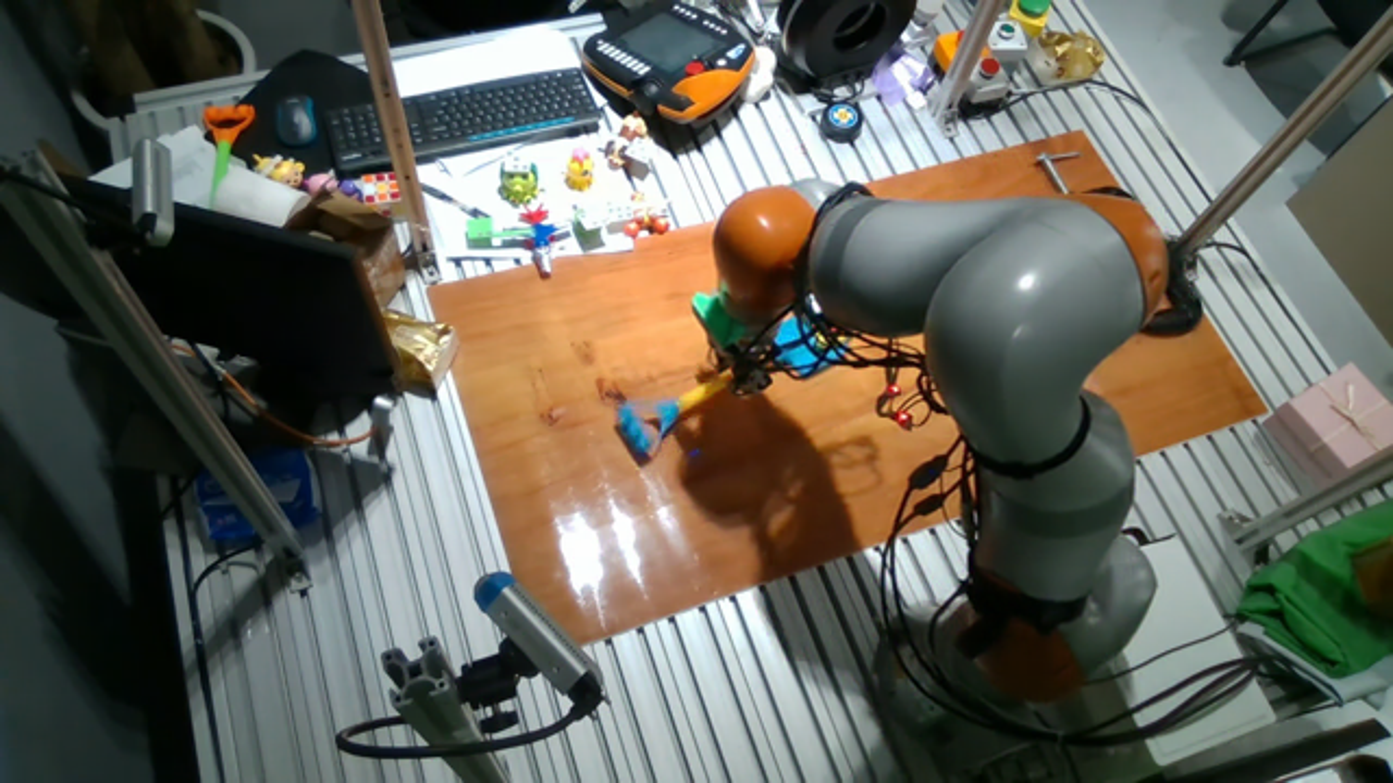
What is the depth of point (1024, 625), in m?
0.926
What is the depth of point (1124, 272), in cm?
75.2
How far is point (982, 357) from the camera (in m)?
0.747
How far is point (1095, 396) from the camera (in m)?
0.855
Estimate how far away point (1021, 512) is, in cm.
88.3
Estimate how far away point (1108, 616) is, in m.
0.957
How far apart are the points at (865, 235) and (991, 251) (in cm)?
15.8
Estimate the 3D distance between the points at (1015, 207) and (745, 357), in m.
0.530
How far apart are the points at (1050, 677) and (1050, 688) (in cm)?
1.5
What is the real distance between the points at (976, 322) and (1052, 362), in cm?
6.4
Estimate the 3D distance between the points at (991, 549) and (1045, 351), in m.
0.268
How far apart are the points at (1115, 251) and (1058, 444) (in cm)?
16.0
